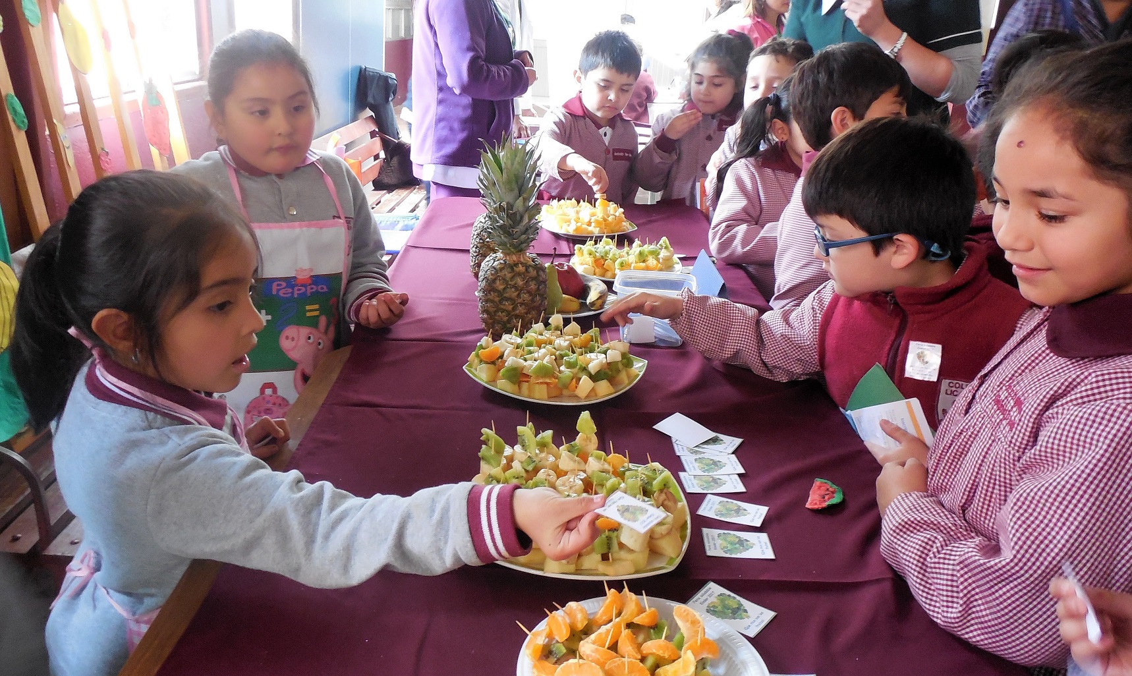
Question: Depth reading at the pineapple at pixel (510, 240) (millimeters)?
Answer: ~1534 mm

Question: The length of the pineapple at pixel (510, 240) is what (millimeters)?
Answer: ~330 mm

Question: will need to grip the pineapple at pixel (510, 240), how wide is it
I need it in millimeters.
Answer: ~105 mm

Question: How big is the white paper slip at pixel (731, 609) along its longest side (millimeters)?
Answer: ~79 mm

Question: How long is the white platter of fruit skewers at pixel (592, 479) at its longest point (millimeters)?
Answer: ~270 mm

